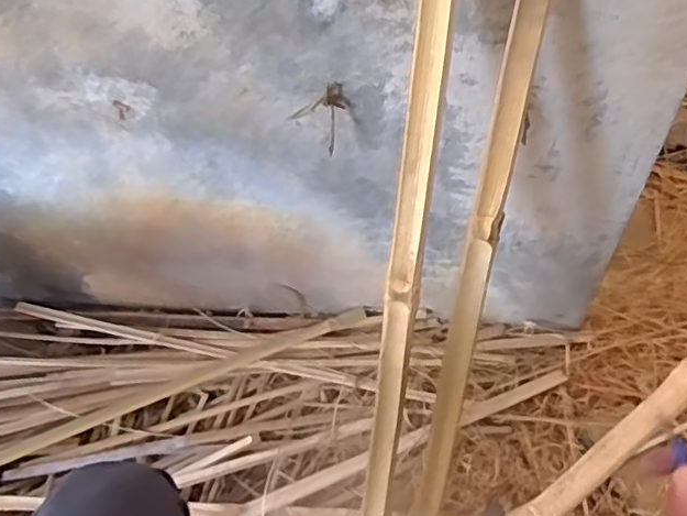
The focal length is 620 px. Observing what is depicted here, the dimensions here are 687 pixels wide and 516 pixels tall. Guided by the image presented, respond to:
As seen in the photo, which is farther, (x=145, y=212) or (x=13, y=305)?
(x=13, y=305)

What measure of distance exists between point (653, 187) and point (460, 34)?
35.20 inches

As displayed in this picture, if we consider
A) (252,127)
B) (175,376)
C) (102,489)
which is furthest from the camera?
(175,376)

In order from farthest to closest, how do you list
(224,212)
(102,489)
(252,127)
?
1. (224,212)
2. (252,127)
3. (102,489)

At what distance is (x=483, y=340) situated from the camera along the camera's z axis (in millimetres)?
1082

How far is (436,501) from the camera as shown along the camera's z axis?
2.754 ft

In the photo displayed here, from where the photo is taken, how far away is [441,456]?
2.696ft

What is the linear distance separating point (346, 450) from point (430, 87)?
2.093ft

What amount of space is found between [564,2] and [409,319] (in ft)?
1.282

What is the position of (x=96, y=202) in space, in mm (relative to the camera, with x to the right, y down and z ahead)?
(-367, -85, 973)

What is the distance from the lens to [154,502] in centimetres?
50.0

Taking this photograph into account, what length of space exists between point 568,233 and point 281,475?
1.917ft

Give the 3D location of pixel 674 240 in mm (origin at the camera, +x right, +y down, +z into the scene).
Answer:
(706, -36, 1252)

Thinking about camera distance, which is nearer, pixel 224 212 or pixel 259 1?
pixel 259 1

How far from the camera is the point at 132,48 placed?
2.451ft

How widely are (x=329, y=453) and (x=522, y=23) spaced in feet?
2.368

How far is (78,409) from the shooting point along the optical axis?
1.049 m

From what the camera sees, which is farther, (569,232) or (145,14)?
(569,232)

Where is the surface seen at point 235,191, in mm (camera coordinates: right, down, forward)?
(-155, -98, 927)

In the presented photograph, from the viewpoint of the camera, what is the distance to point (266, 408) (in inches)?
41.99

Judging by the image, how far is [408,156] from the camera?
65.4cm

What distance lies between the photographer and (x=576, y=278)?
98.7 centimetres

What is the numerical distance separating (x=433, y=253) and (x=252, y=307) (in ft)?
1.161
